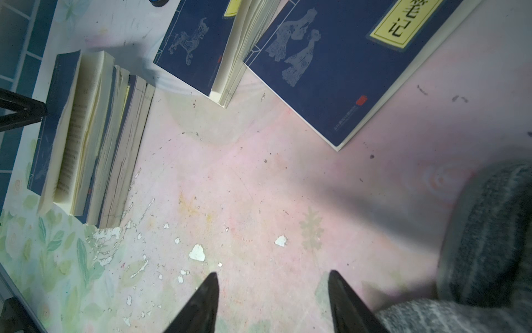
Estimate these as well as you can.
Which side of the fingers is the grey cloth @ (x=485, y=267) on, and how far over? Tell me briefly.
Approximately 5.6 in to the right.
The yellow title label @ (x=409, y=14) on the left side of the tool? (yes/no)
no
How far must the jaws travel forward to reach the level of the yellow title label @ (x=409, y=14)? Tell me briefly.
Estimated 4.3 in.
What's the tool-frame vertical offset between the gripper's line and the yellow title label @ (x=409, y=14)? Tell me briefly.
Looks like 4.8 in up.
If we only count the gripper's forward direction, how far is the grey cloth from the fingertips? Tell me briefly.
Around 0.8 in to go.
